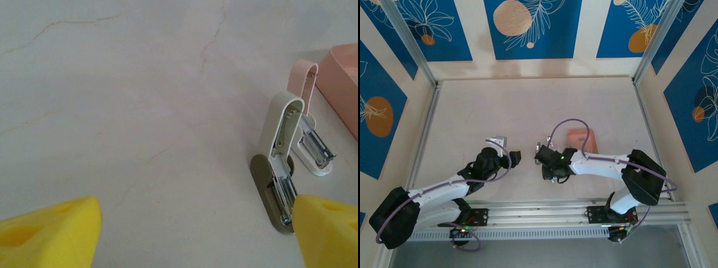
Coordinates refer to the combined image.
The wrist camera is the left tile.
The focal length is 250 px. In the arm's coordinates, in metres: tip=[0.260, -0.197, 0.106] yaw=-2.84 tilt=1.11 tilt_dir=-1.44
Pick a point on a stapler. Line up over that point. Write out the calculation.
Stapler: at (276, 185)
Going straight down, the gripper lands at: (149, 246)
Error right in the picture ~ 0.095 m
Error up in the picture ~ 0.046 m
Picture right, in the arm's axes = (cos(yaw), sin(yaw)) = (cos(-2.84), sin(-2.84)) = (-0.955, -0.297)
Picture up, in the arm's axes = (-sin(yaw), cos(yaw)) = (0.297, -0.955)
Move = error right * picture right + error up * picture up = 0.095 * (-0.955, -0.297) + 0.046 * (0.297, -0.955) = (-0.077, -0.072) m
Target = tip + move = (0.260, -0.197) + (-0.077, -0.072) = (0.183, -0.269) m
Distance to move = sqrt((-0.077)**2 + (-0.072)**2) = 0.105 m
Lined up before the move (within 0.02 m)? 0.105 >= 0.02, so no
